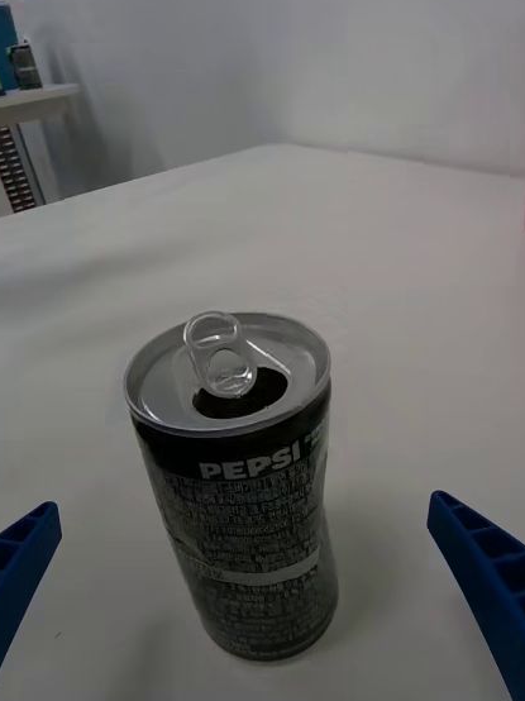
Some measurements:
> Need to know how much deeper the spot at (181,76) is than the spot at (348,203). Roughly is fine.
21 inches.
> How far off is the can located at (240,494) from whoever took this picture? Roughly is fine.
4 inches.
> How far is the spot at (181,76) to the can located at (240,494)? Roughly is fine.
46 inches.
